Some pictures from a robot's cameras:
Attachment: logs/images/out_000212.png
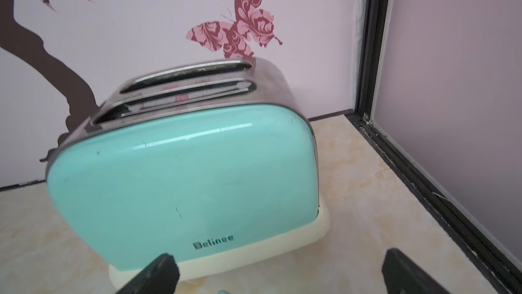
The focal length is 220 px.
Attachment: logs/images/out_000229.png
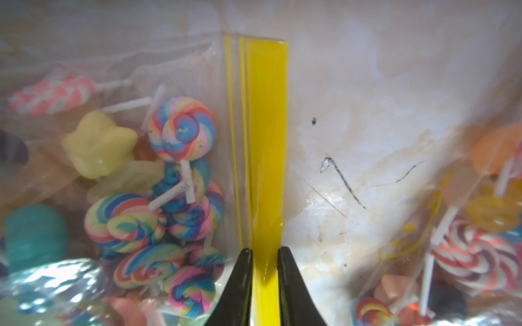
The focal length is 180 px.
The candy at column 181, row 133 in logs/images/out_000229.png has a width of 3 cm.
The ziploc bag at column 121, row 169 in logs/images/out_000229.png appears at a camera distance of 7 cm.
